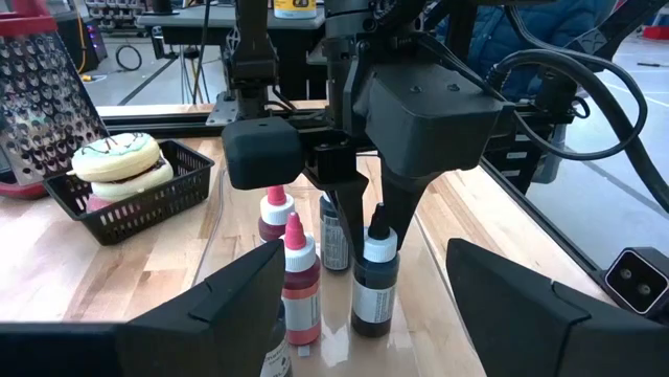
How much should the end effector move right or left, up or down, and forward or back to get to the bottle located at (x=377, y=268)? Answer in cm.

right: 1.8, then down: 7.7, then forward: 11.0

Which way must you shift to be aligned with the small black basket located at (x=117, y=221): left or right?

left

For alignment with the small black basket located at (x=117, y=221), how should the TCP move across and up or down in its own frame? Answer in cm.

left: 24.6, then down: 9.7

